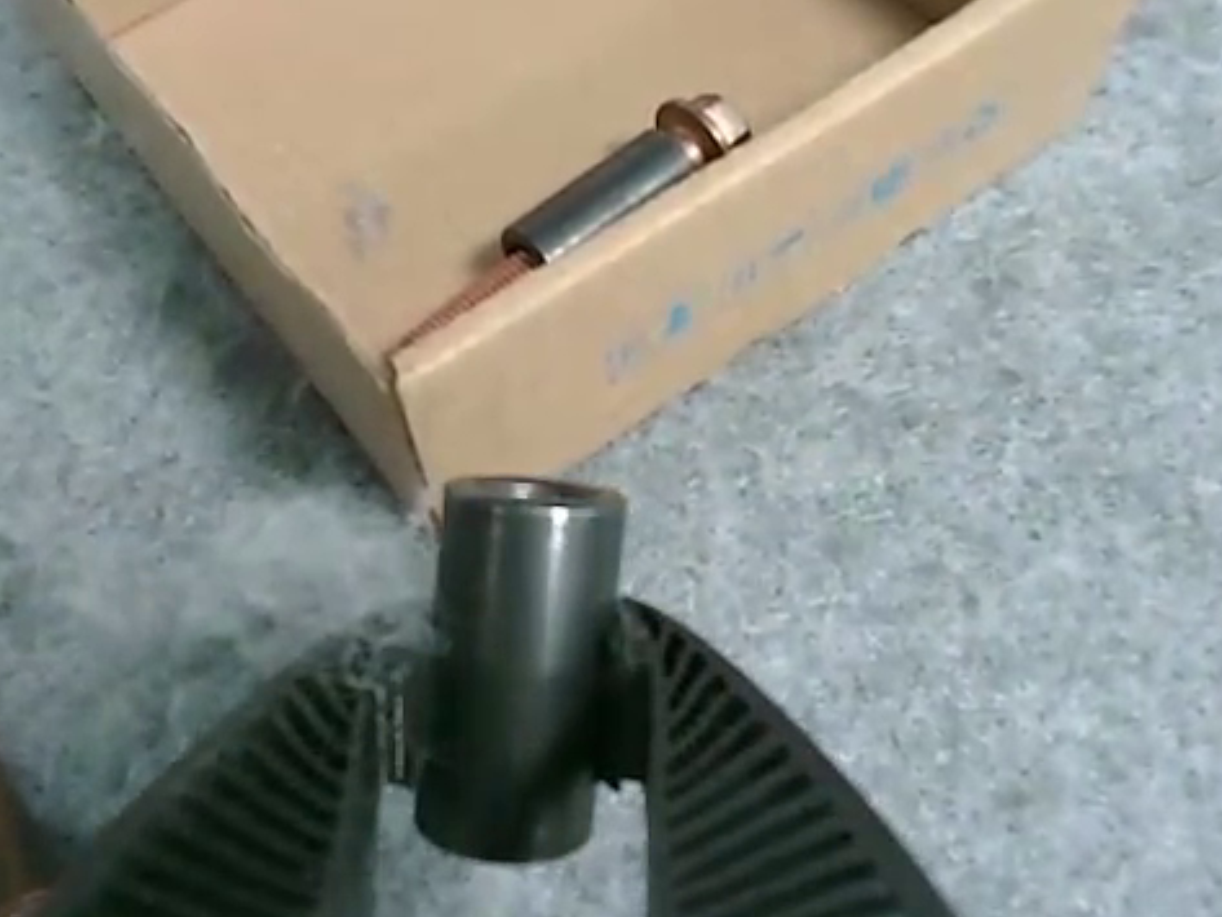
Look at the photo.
(1) width of the dark sleeve?
Solution: 0.7 inches
(2) How long do you think the dark sleeve is?
Solution: 1.6 inches
(3) Work out how far the dark sleeve is from the camera's viewpoint.
Solution: 4.7 inches
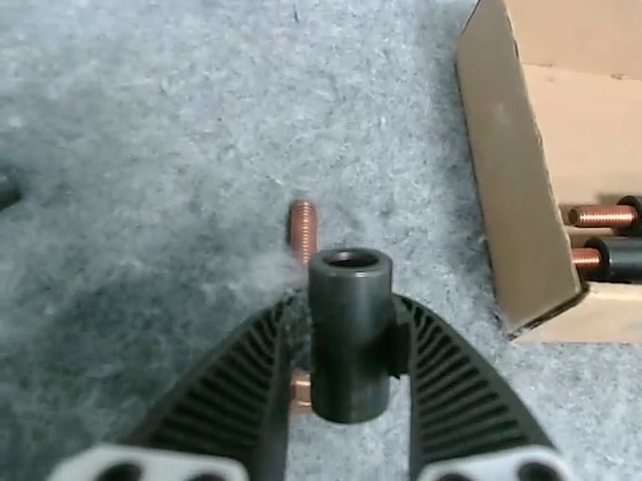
(4) width of the sleeve?
Solution: 0.7 inches
(5) How long do you think the sleeve is?
Solution: 1.5 inches
(6) Work out how far the spare bolt is from the camera's viewpoint.
Solution: 7.2 inches
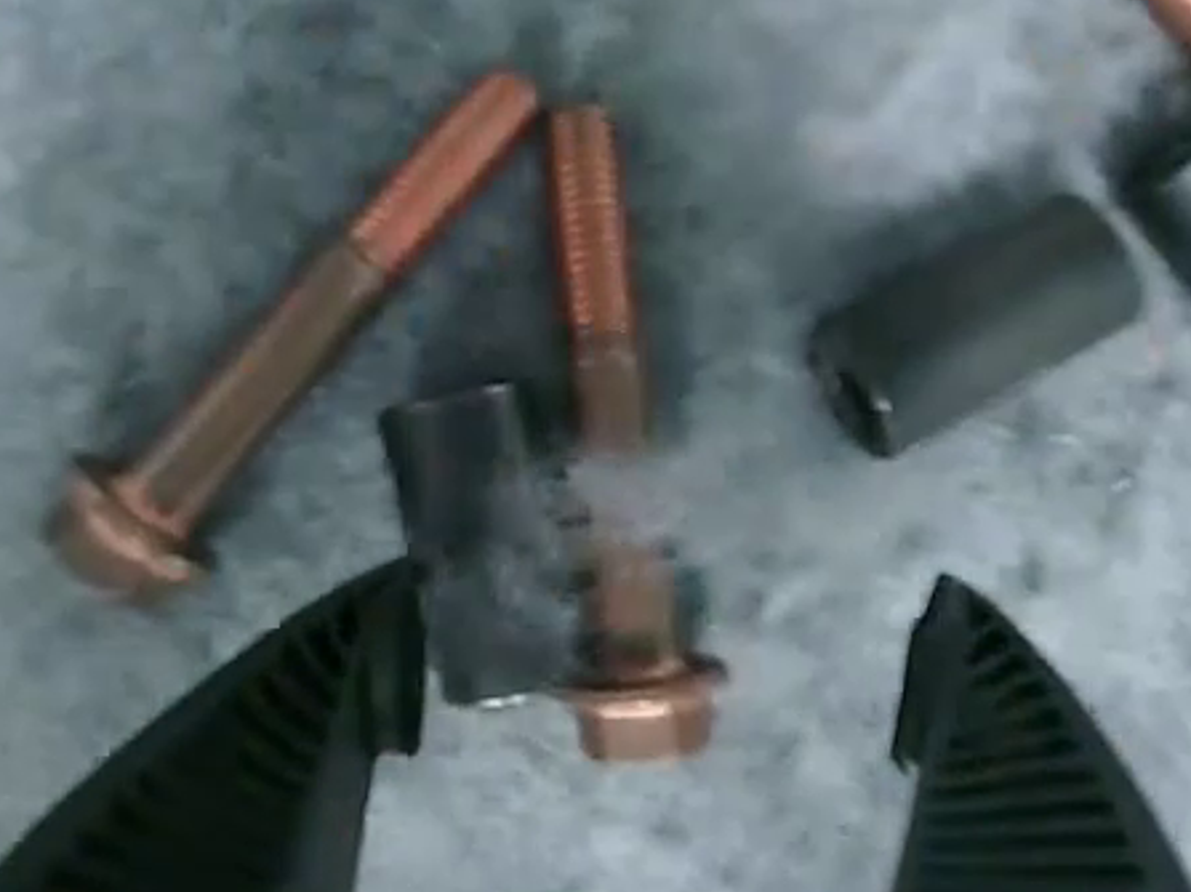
(7) width of the loose sleeve at pixel (973, 323)?
Solution: 0.7 inches
(8) How long do you think the loose sleeve at pixel (973, 323) is?
Solution: 1.5 inches
(9) Work out how far the bolt is from the camera's viewpoint.
Solution: 5.5 inches
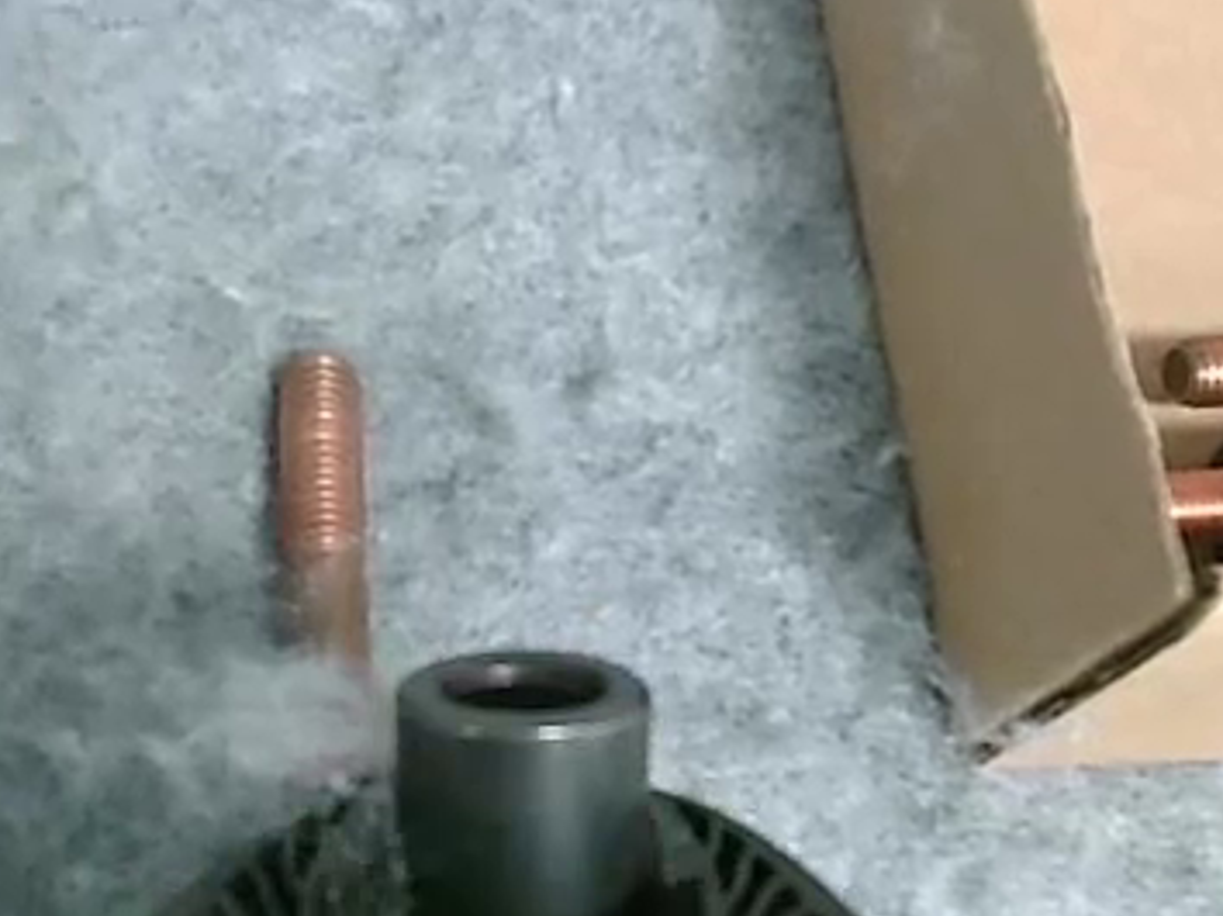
(10) width of the loose bolt?
Solution: 0.4 inches
(11) Work out how far the loose bolt is from the camera's viewpoint.
Solution: 6.8 inches
